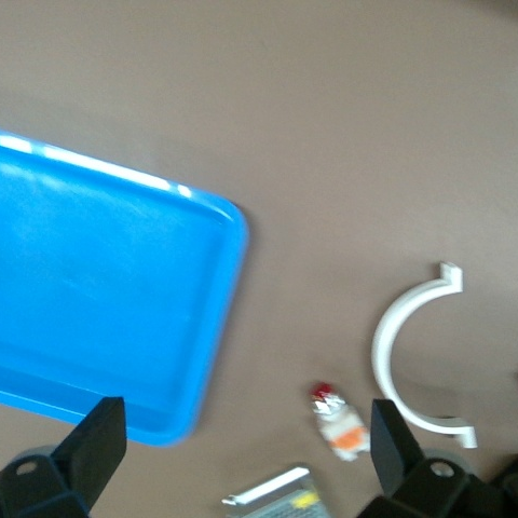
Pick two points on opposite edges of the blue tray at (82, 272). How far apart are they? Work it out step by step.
Actual span ≈ 26.1 cm
Edges: (24, 408), (93, 158)
Span in the image = sqrt((93 - 24)^2 + (408 - 158)^2) = 259 px
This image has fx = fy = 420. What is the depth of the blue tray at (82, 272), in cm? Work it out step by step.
Distance = focal length * actual span / span in the image = 420 * 26.1 / 259 = 42.3 cm
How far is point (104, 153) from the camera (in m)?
0.422
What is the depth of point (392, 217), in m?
0.434
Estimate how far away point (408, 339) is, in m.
0.448
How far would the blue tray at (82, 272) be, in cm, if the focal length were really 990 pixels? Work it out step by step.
Distance = focal length * actual span / span in the image = 990 * 26.1 / 259 = 99.8 cm
